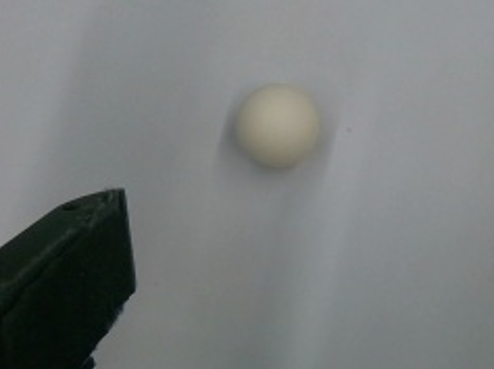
Operator: The white ball at (278, 119) less wide than 2.8 inches?
Robot: Yes.
Operator: Estimate the camera's range to the white ball at (278, 119).
Robot: Approximately 8.2 inches.
